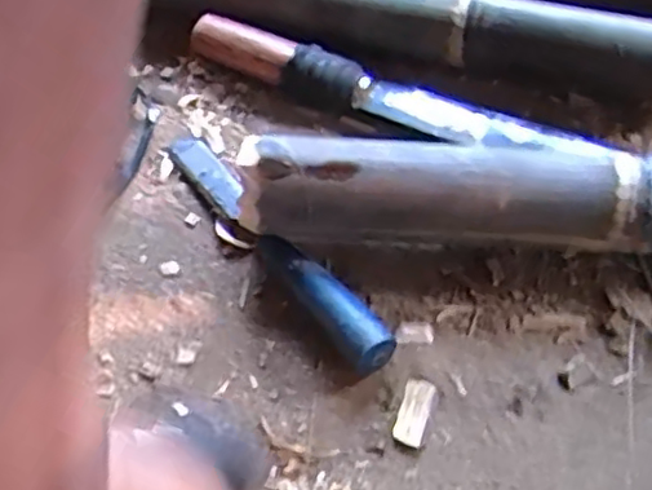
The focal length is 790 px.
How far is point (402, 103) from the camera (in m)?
0.533
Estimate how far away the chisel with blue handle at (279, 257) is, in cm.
48.6
